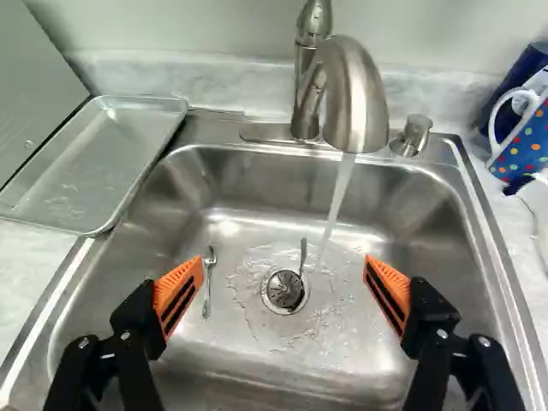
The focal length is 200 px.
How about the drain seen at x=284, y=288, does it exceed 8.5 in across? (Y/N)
N

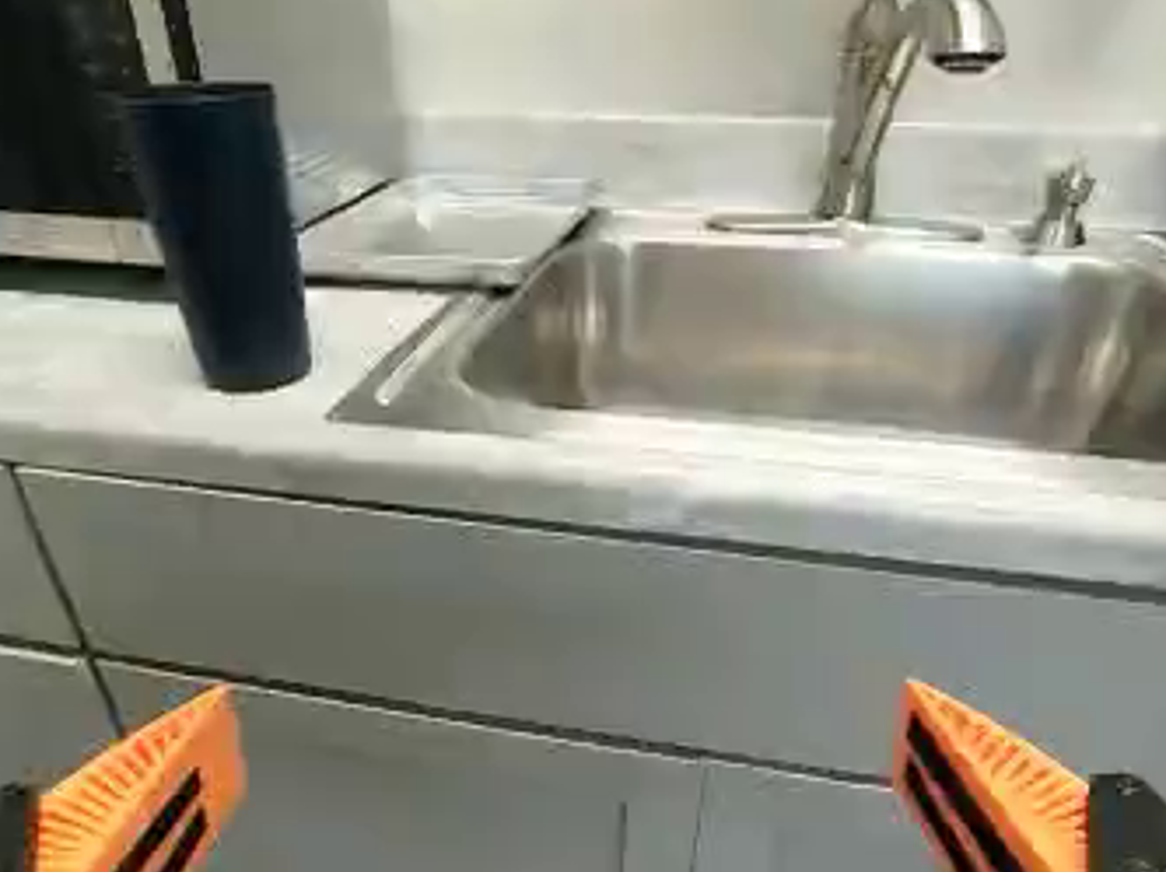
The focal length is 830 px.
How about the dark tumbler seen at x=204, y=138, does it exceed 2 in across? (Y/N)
Y

